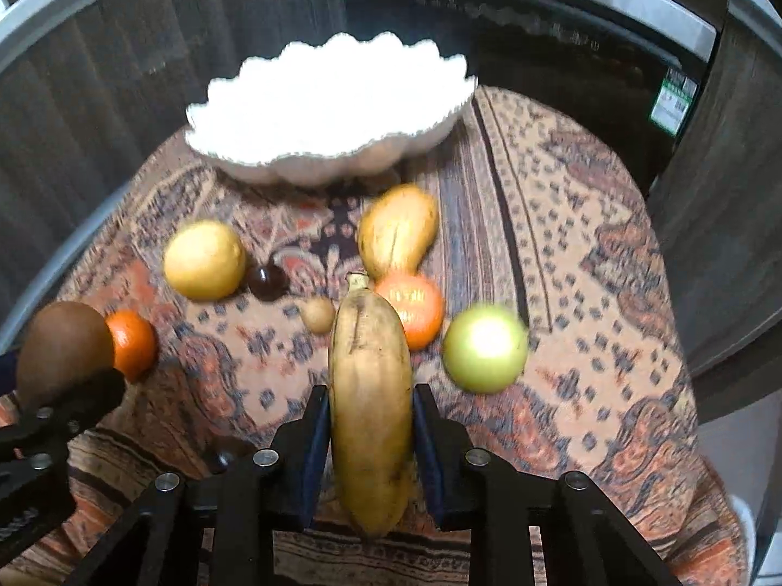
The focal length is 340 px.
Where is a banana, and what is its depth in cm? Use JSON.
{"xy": [369, 399], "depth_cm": 10.3}
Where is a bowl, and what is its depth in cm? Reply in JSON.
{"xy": [333, 166], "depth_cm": 22.4}
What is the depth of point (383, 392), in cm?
10.5
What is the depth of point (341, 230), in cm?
25.4
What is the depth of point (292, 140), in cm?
31.2
